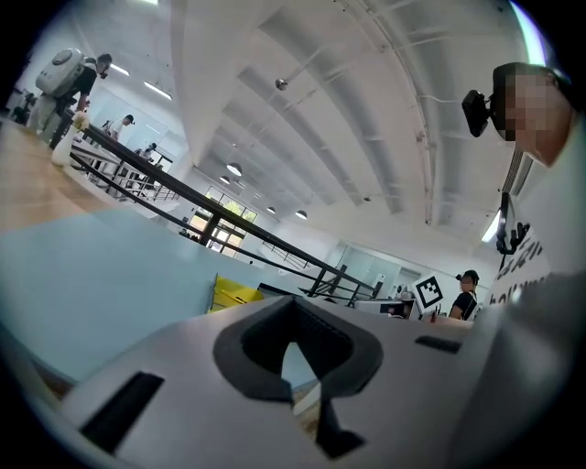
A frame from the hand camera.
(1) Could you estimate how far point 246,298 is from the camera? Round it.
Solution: 18 inches
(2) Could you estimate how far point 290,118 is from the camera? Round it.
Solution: 112 inches
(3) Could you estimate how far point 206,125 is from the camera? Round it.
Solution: 120 inches
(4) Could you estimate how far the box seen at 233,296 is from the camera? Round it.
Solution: 17 inches
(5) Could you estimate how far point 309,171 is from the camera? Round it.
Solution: 179 inches
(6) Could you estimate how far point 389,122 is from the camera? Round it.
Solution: 69 inches
